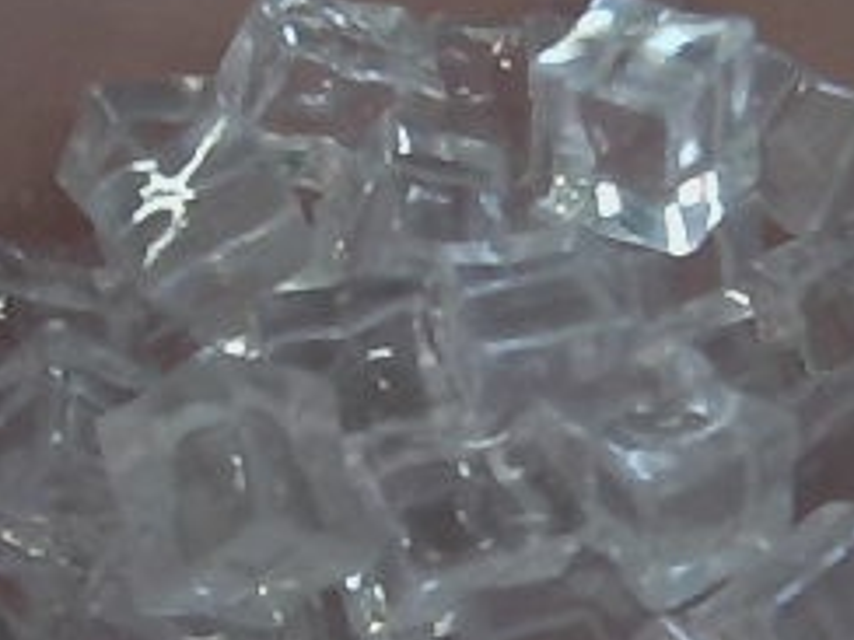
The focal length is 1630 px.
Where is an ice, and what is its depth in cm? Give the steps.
Pixel: (645, 85)
Edges: (537, 122), (750, 122)
Size in pixels = 750 − 537 = 213 px
Physical size ≈ 2.7 cm
Depth = focal length × physical size ÷ size in pixels = 1630 × 2.7 ÷ 213 = 20.7 cm
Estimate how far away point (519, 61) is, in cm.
23.7
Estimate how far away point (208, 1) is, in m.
0.249
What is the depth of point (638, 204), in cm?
20.9
